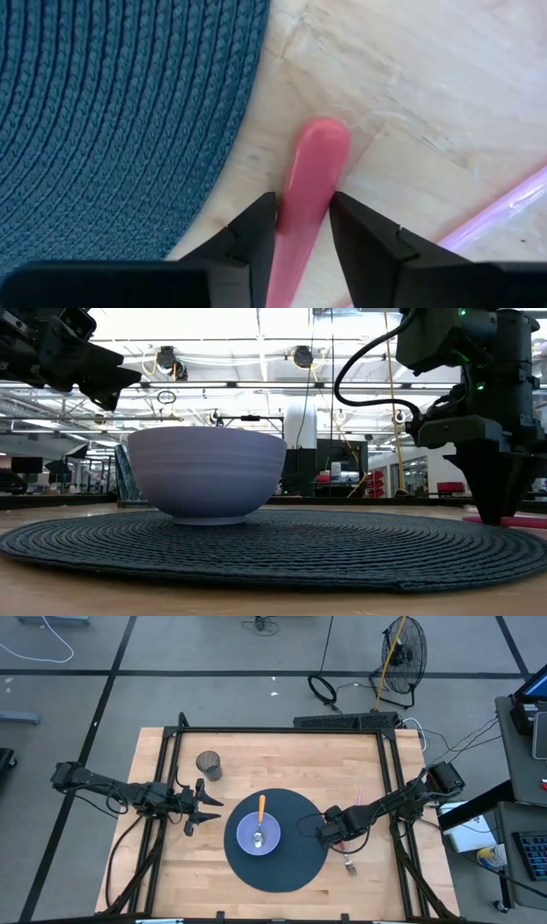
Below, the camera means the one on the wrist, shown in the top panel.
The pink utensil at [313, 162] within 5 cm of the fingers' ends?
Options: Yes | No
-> Yes
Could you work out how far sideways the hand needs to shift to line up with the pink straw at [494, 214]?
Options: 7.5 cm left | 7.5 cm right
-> 7.5 cm right
